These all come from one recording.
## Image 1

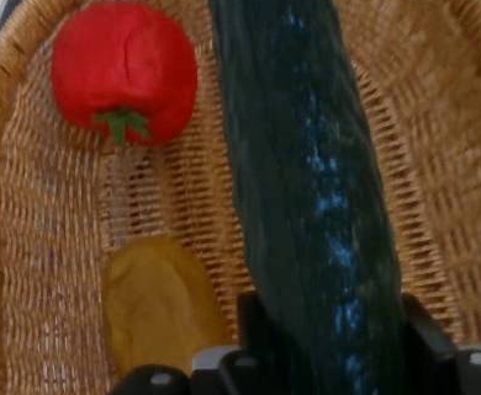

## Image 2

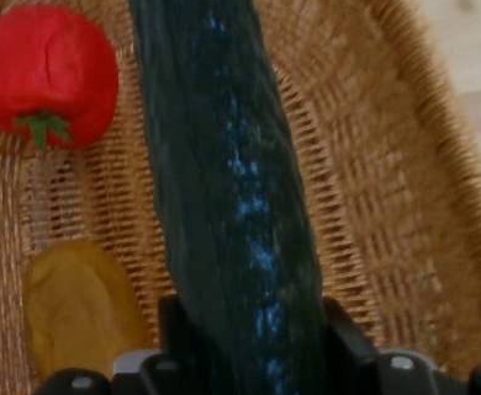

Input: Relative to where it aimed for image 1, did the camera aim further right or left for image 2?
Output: Right
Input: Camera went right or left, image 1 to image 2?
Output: Right
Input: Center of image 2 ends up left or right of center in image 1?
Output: Right
